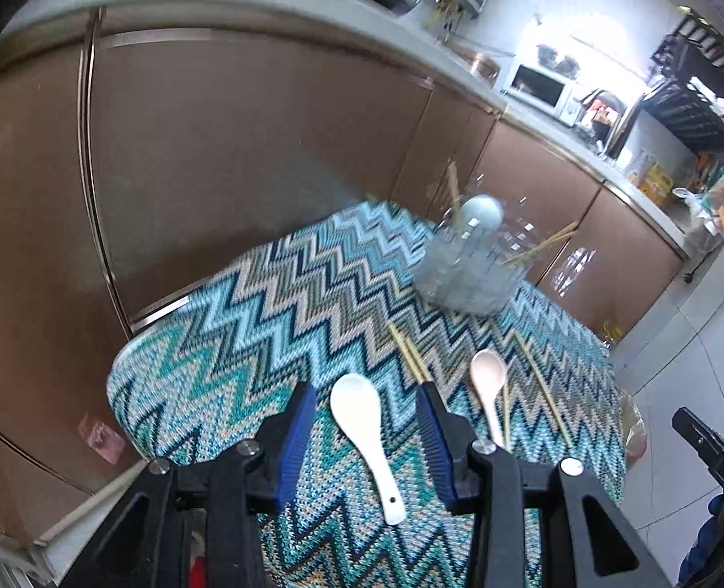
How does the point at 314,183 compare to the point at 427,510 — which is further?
the point at 314,183

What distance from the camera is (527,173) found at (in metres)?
0.938

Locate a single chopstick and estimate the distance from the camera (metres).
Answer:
[543,389], 0.340 metres

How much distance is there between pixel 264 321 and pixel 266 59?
0.271 metres

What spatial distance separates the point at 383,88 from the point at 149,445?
520 mm

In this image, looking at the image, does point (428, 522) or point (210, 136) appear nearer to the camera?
point (428, 522)

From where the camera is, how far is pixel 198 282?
1.155ft

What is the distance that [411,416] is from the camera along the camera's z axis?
0.879ft

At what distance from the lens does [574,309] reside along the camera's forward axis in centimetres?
101.1

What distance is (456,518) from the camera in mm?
197

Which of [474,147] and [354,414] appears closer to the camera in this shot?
[354,414]

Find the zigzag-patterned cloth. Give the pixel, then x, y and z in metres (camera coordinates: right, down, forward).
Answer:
(251, 332), at (-0.108, 0.037, 0.284)

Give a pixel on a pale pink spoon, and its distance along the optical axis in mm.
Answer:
[489,377], 315 mm

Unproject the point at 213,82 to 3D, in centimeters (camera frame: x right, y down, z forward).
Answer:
(-13.4, -19.4, 20.4)

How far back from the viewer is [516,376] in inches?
13.69

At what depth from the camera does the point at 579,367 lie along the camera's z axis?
0.402 metres

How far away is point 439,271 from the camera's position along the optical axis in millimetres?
372

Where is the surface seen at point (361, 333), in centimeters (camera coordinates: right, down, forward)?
(-0.1, 4.2, 32.9)

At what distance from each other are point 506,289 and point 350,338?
8.84 inches

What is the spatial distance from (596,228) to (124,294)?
1.272 metres
